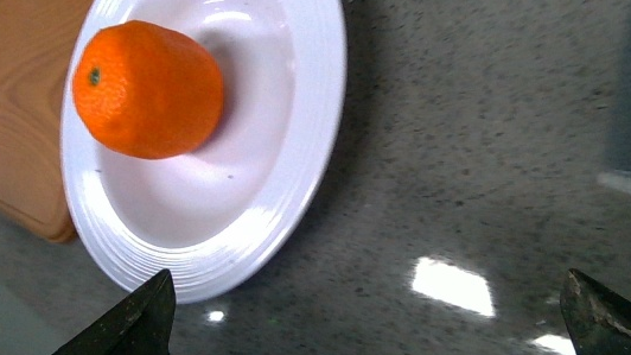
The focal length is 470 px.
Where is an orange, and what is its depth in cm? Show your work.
Position in the image: (146, 87)
Endpoints: (78, 68), (219, 115)
Apparent span = sqrt((219 - 78)^2 + (115 - 68)^2) = 149 px
Real span ≈ 7.3 cm
Depth = focal length * real span / apparent span = 470 * 7.3 / 149 = 23.0 cm
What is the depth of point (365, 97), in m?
0.236
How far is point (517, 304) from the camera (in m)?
0.187
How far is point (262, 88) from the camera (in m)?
0.263
